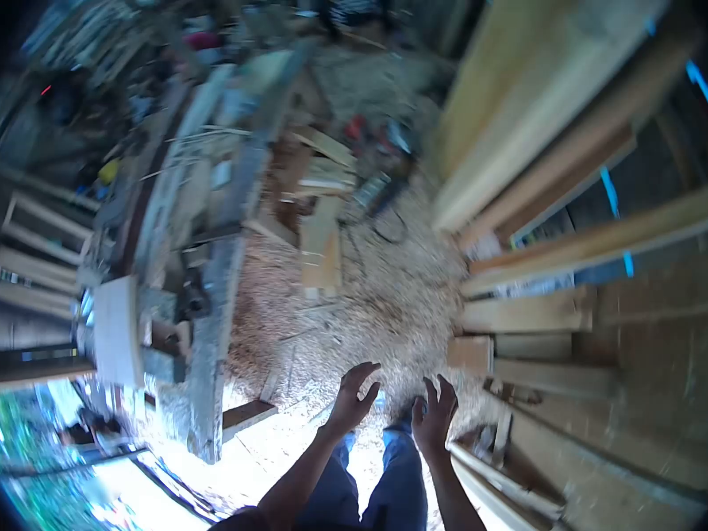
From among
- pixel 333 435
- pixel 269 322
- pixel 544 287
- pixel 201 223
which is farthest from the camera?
pixel 269 322

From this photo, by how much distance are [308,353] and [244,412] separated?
17.38 inches

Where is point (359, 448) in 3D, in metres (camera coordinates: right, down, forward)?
(0.022, 0.912, 1.139)

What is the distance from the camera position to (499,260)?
112.3 centimetres

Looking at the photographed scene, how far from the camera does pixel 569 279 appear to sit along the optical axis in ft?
3.35

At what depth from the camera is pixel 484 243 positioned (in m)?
1.14

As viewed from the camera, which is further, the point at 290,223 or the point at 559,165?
the point at 290,223

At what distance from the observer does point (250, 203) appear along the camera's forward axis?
0.91 m

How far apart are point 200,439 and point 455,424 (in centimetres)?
109.7

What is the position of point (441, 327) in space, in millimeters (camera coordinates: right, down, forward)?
(383, 270, 1137)

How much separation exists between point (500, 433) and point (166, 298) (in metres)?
1.37

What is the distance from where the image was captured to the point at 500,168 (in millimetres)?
658

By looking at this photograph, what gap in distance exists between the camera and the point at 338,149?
4.679ft

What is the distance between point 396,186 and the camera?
133.0cm

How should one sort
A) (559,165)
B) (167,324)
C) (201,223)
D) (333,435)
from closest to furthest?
(333,435), (559,165), (167,324), (201,223)

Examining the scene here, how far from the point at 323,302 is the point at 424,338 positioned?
20.62 inches

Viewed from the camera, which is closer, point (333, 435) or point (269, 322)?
point (333, 435)

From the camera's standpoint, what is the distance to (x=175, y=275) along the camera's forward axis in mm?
893

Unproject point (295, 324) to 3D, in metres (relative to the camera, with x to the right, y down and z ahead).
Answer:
(-0.297, 0.294, 1.328)

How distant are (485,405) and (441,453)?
823 millimetres

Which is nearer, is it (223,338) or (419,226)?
(223,338)

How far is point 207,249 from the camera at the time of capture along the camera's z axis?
2.879 ft

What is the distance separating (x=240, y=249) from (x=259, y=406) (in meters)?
0.80
